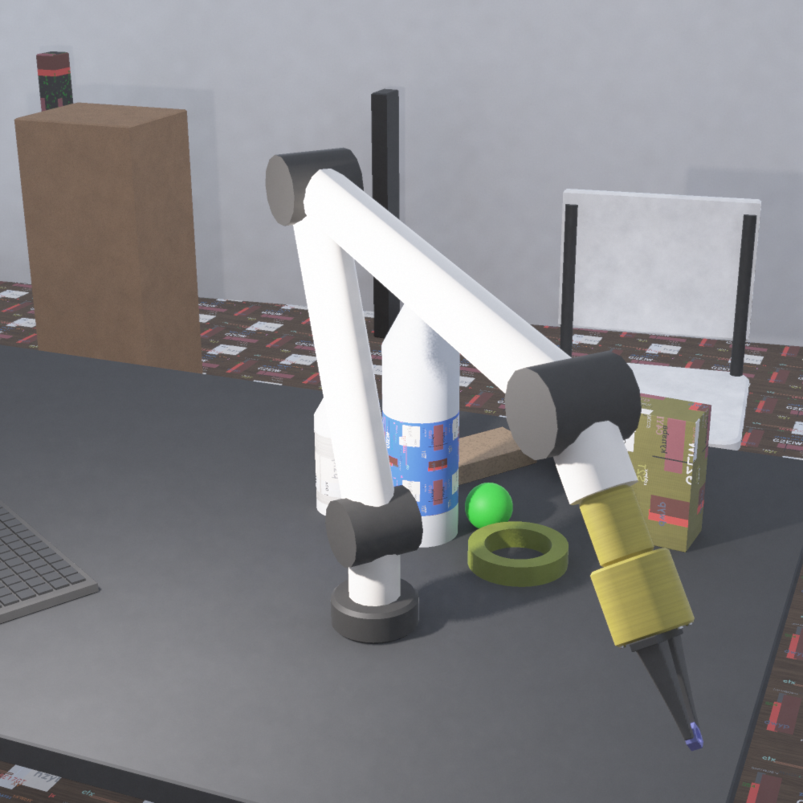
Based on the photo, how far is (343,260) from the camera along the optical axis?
135.8 cm

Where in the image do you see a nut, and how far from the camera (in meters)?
(696,739), 0.968 meters

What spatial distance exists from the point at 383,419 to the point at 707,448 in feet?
1.230

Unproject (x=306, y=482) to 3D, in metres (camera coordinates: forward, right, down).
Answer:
(1.765, -0.122, 0.104)

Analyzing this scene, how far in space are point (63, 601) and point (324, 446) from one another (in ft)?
1.169

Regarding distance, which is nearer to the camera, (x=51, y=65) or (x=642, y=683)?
(x=642, y=683)

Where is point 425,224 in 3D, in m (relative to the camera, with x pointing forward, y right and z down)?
(4.849, 0.084, -0.624)

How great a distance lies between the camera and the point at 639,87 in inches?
176.48

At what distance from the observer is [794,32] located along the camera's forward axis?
429.4 cm

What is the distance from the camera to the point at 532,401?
1007 millimetres

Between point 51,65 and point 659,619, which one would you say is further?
point 51,65

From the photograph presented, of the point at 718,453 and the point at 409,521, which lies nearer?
the point at 409,521

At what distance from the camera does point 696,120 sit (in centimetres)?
446.9

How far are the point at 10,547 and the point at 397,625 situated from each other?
477mm

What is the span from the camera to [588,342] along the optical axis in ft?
15.360

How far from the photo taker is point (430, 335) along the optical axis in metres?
1.514

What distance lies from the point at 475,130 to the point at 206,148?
1003mm

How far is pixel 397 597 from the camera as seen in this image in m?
1.411
